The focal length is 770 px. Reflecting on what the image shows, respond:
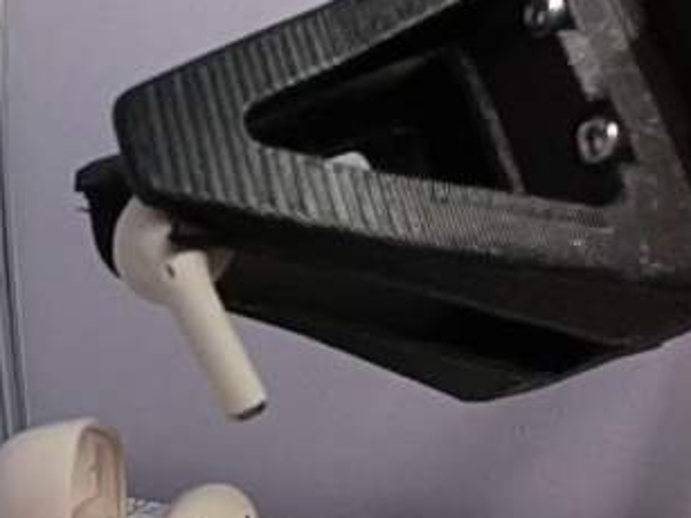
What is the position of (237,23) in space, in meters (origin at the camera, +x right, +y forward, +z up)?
(-0.098, 0.711, 0.227)

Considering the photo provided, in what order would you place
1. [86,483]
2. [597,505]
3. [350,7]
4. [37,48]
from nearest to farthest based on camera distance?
[86,483], [350,7], [597,505], [37,48]

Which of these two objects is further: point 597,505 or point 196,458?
point 196,458

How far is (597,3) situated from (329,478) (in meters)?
0.70

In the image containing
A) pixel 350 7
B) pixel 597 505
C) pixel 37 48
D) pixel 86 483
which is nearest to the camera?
pixel 86 483

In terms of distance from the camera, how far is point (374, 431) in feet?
2.41

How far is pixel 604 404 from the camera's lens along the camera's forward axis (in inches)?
26.63

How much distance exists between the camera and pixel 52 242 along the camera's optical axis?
0.80m

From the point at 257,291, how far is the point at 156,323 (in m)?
0.70

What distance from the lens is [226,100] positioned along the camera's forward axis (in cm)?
9.3

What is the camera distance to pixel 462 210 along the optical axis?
0.09 meters

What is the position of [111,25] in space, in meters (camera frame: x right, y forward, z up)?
(-0.234, 0.743, 0.244)

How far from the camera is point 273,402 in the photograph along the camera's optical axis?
758mm

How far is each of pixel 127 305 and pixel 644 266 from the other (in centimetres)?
73.9

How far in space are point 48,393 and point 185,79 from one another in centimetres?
82.1

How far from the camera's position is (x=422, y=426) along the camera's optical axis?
2.369 feet

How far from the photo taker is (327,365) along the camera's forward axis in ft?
2.42

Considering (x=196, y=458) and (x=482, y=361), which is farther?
(x=196, y=458)

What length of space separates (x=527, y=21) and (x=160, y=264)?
0.211 feet

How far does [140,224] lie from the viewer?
0.294 feet

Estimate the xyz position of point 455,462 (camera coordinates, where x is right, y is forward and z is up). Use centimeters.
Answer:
(11.0, 71.8, -19.3)

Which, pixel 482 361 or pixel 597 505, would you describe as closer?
pixel 482 361

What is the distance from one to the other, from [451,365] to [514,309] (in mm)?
23
